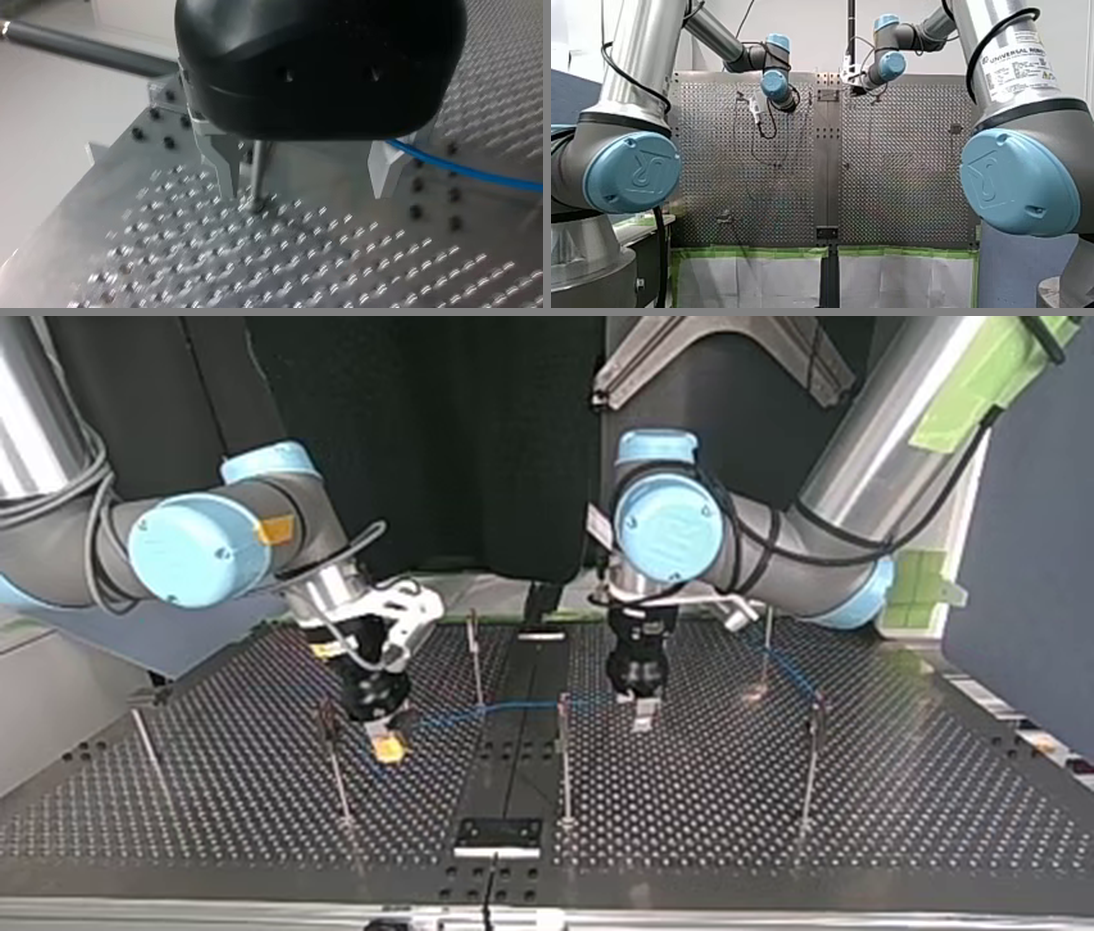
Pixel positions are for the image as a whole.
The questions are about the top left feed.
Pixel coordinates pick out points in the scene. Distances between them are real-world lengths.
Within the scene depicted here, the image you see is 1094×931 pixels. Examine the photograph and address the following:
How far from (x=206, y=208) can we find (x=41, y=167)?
1171 mm

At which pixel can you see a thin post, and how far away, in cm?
(257,173), 27.4 cm

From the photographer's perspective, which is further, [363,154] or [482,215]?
[363,154]

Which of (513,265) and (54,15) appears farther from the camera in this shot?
(54,15)

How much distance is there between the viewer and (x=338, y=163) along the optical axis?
34.0 centimetres

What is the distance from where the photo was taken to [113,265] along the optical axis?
253 mm

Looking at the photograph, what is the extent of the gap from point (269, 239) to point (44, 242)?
0.150 metres

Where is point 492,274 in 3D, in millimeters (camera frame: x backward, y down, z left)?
(-278, 79, -155)

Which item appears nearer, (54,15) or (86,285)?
(86,285)

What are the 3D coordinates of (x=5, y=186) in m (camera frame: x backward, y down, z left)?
(-1.176, 0.073, 0.811)

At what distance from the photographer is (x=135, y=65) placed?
0.474 m

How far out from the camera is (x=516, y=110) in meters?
0.427

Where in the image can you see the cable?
(476, 171)

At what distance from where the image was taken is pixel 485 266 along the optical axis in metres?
0.281

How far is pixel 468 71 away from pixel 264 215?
341mm

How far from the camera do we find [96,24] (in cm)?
182.1

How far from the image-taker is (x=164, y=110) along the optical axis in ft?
1.204

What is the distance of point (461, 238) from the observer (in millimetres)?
297

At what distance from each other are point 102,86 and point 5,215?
630 millimetres
